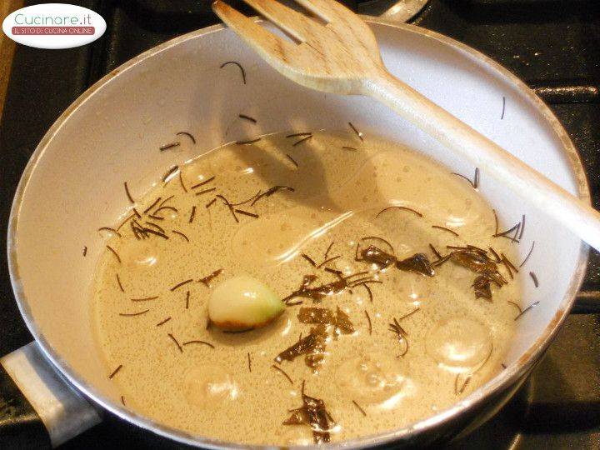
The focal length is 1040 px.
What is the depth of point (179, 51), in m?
0.472
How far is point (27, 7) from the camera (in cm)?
54.2
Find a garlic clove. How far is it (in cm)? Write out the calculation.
Location: (243, 304)
Endpoints: (208, 306), (282, 302)
Size in pixels = sqrt((282 - 208)^2 + (306 - 302)^2) = 74 px
Physical size ≈ 3.0 cm
Distance = focal length * physical size / size in pixels = 1040 * 3.0 / 74 = 42.2 cm
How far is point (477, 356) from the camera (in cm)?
41.3
